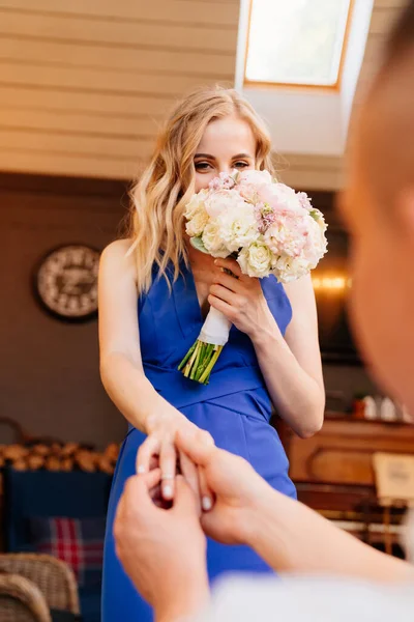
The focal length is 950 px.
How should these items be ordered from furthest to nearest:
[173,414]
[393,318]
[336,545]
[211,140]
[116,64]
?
[116,64] → [211,140] → [173,414] → [336,545] → [393,318]

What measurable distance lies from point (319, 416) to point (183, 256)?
0.51m

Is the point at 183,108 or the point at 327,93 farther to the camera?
the point at 327,93

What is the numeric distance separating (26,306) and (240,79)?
8.87 ft

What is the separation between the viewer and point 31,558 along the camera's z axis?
489cm

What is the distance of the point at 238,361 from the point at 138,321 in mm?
257

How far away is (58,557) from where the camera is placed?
6.12m

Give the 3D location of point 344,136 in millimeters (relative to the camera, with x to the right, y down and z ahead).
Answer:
(1093, -1389, 7562)

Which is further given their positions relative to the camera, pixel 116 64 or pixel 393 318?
pixel 116 64

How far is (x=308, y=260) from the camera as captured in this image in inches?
86.1

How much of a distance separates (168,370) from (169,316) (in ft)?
0.43

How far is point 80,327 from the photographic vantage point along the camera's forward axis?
8281 mm

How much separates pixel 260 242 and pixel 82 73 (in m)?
5.03

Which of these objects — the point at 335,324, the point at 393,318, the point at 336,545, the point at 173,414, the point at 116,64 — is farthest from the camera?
the point at 335,324

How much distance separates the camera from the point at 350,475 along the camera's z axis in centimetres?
669

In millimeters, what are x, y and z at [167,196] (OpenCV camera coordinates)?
(-99, -283, 2350)

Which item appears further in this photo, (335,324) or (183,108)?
(335,324)

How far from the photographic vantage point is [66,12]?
20.9 feet

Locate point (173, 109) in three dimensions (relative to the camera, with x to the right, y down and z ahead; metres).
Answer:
(-0.09, -0.51, 2.43)

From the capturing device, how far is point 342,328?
8172 mm

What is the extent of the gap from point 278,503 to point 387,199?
1.79 feet

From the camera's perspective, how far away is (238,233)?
215 centimetres

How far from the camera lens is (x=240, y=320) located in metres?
2.15
